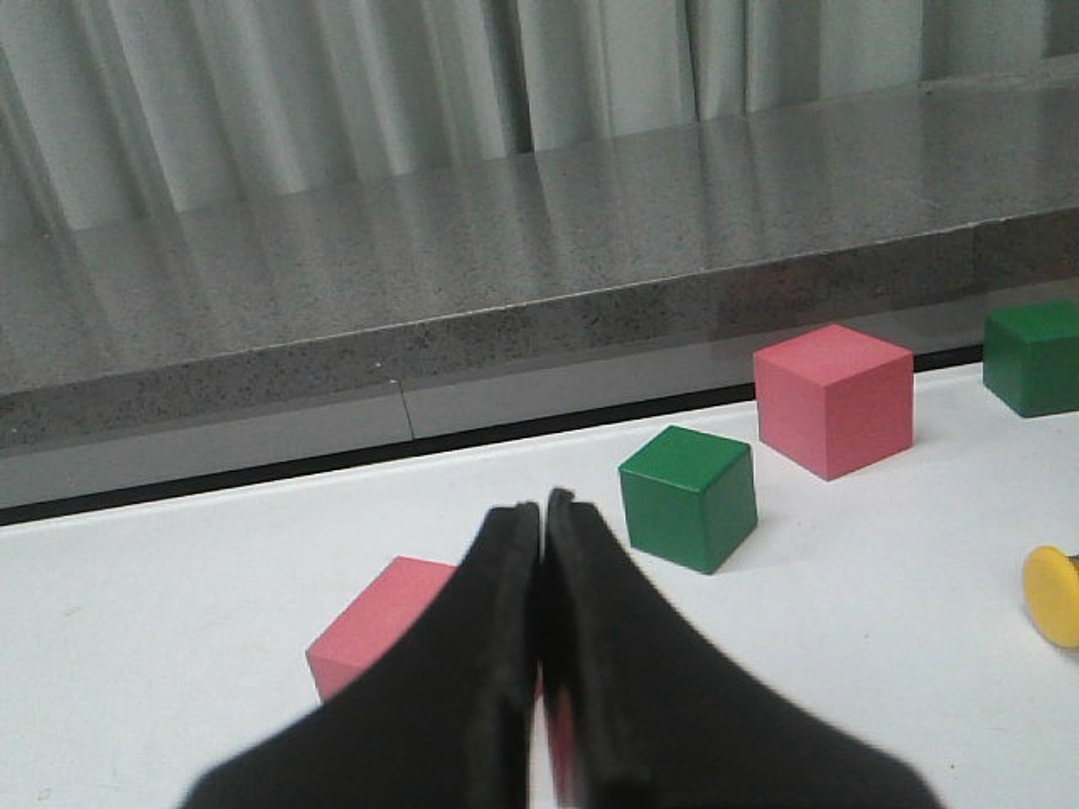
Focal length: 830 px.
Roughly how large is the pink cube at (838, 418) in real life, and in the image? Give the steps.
True span ≈ 8.8 cm
Edges: (829, 326), (844, 473)
Span in pixels = sqrt((844 - 829)^2 + (473 - 326)^2) = 148 px
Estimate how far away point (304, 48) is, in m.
1.010
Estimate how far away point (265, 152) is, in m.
1.038
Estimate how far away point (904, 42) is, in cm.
110.1
